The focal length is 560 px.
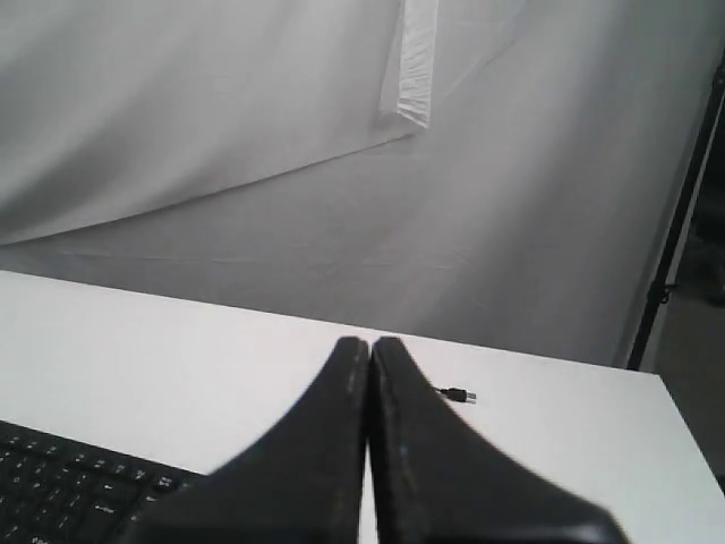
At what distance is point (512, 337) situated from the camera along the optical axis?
1230 mm

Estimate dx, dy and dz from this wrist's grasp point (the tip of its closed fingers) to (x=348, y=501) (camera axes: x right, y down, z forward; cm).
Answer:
(-0.3, -0.8, -6.3)

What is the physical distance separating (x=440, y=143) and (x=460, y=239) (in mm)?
207

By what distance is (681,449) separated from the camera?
588mm

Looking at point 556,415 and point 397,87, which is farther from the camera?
point 397,87

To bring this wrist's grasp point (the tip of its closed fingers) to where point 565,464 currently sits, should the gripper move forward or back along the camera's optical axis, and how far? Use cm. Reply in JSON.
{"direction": "forward", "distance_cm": 43.6}

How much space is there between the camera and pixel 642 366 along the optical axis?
3.766 ft

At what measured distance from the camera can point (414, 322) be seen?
1.257 meters

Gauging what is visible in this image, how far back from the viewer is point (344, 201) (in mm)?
1172

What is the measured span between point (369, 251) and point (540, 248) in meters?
0.354

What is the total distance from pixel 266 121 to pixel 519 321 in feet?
2.227

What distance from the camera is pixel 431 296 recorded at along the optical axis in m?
1.225

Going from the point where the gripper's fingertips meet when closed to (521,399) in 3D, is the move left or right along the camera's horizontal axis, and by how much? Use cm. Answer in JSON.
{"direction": "right", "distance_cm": 18.3}

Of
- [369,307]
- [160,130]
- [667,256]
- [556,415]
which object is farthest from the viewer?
[369,307]

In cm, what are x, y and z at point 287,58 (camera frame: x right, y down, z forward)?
(-14.1, -36.4, 106.3)

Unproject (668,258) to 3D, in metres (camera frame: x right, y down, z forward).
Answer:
(0.576, 0.016, 1.056)

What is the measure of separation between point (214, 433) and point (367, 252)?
699mm

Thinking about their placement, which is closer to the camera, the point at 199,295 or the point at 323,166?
the point at 323,166

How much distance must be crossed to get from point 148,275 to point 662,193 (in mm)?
1105

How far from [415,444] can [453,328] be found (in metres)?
1.197

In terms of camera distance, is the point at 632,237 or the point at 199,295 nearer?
the point at 632,237

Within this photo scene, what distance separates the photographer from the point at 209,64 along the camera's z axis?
1083mm

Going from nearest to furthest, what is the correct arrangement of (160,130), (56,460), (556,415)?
1. (56,460)
2. (556,415)
3. (160,130)

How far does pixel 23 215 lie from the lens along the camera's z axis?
1256 millimetres

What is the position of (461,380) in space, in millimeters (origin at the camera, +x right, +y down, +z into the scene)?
(120, 157, 674)

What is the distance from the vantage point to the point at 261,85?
3.575 feet

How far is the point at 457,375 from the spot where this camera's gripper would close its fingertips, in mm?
585
